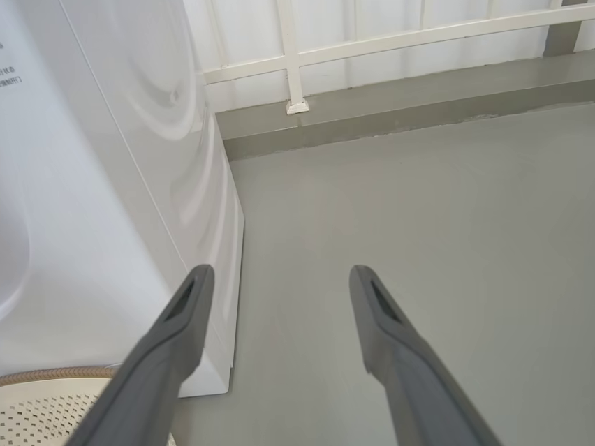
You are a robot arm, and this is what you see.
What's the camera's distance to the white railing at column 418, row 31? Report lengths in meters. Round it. Approximately 0.94 m
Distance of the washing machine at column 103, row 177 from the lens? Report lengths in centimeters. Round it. Approximately 24 cm
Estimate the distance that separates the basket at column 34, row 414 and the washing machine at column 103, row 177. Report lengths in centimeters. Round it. Approximately 41 cm
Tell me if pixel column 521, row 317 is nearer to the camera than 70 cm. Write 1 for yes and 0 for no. 1
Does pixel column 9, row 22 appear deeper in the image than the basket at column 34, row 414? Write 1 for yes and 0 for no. 0
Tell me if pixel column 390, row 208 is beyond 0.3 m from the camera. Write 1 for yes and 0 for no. 1
